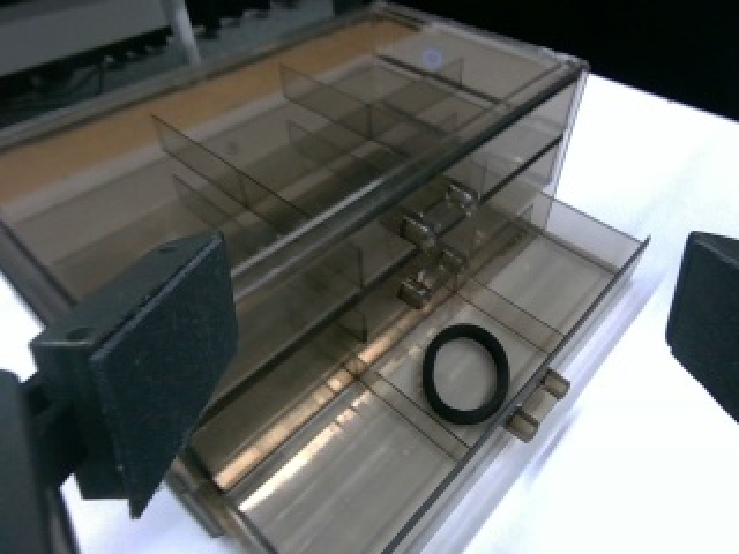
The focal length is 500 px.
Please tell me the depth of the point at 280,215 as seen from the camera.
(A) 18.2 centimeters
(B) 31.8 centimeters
A
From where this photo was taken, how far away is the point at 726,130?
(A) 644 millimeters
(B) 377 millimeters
B
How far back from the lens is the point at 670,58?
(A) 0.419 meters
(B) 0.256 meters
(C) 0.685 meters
C
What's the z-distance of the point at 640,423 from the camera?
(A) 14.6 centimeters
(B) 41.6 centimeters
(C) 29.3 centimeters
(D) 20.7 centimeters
D
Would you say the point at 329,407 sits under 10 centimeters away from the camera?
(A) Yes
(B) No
B
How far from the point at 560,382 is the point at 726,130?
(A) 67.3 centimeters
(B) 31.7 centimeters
B
